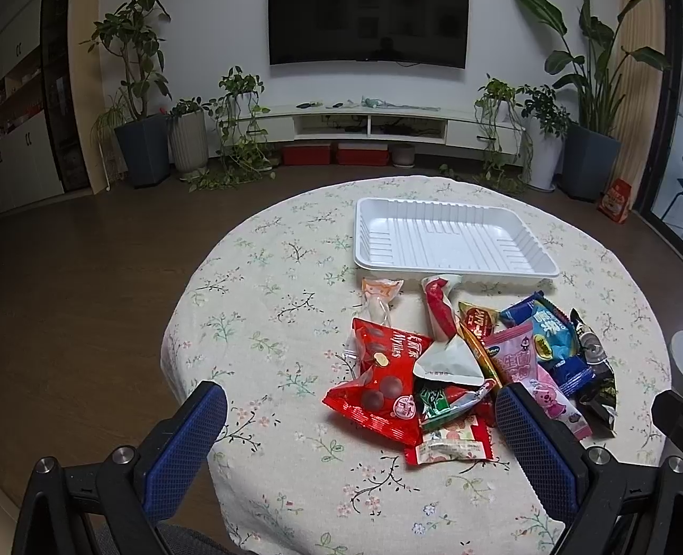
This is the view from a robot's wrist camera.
### Under 5 inches from the camera, pixel (475, 456)? Format: JSON
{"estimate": false}

### Pixel (446, 329) further away than pixel (174, 247)? Format: JSON
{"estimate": false}

### Which is nearer in depth, pixel (124, 337) or pixel (442, 497)? Format: JSON
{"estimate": "pixel (442, 497)"}

### how far between pixel (124, 337) and pixel (106, 312)
[inches] Format: JSON
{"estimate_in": 8}

### Roughly how far is pixel (446, 329) from pixel (174, 247) in the actual scene in inches? Format: JSON
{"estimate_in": 58}

### What's the z-distance of pixel (110, 310) from the camera in inches? Format: JSON
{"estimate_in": 43}

### Any idea how far pixel (110, 310) is from pixel (475, 456) in inches? Format: JSON
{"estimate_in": 55}

